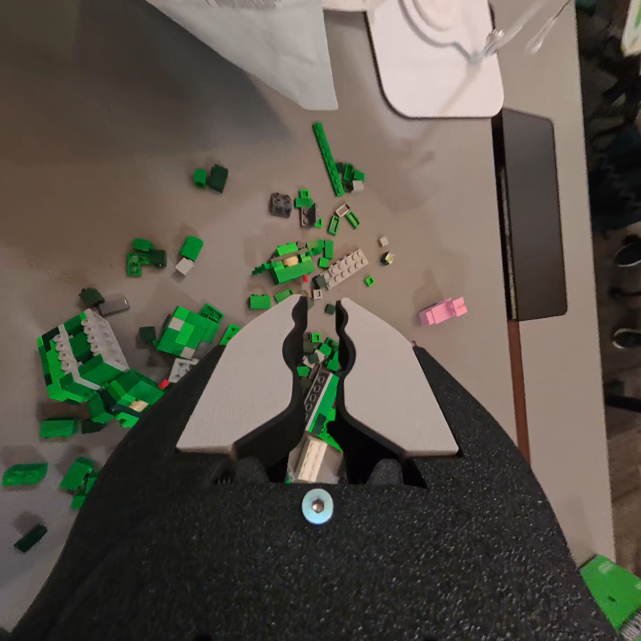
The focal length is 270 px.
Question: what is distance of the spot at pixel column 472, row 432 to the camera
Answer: roughly 6.7 cm

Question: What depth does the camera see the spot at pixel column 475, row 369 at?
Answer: roughly 30.0 cm

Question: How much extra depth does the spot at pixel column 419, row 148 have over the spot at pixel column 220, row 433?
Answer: roughly 21.1 cm

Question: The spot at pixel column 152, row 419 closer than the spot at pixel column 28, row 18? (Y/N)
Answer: Y

